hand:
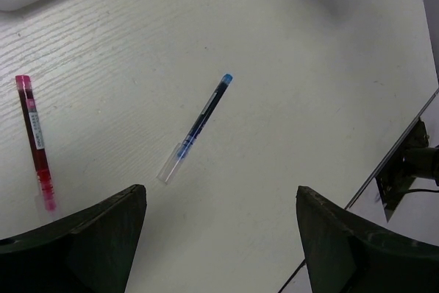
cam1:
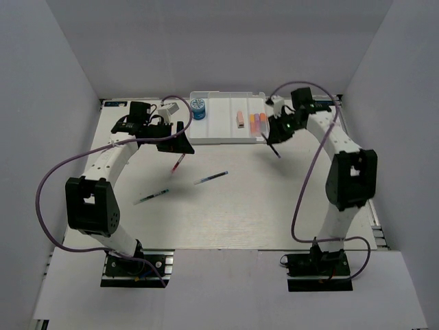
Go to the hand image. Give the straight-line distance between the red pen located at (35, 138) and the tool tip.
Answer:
Looks like 176 mm.
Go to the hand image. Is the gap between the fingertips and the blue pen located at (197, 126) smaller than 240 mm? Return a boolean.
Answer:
true
